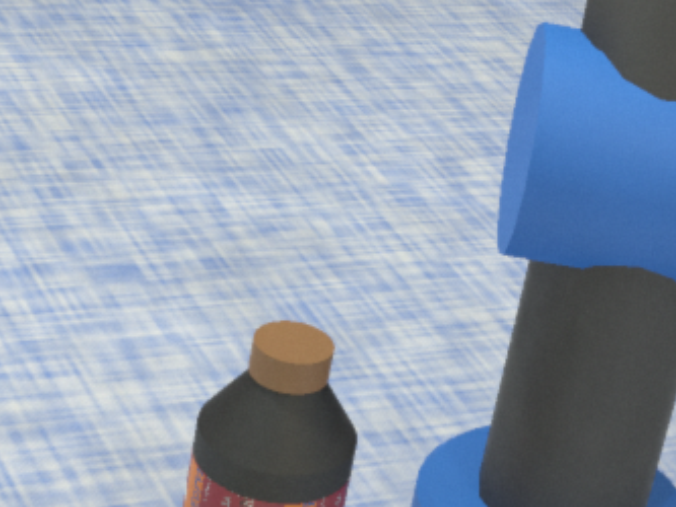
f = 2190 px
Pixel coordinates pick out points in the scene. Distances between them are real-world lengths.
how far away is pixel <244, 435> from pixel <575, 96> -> My estimate is 17.2 cm.
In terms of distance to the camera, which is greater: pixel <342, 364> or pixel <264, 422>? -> Pixel <342, 364> sits farther back.
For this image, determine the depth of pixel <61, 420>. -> The depth is 96.7 cm.
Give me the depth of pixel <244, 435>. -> About 80.5 cm.
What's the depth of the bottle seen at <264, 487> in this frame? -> 80.4 cm, roughly.
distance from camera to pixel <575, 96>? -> The camera is 79.2 cm from pixel <575, 96>.
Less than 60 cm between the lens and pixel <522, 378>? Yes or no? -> no
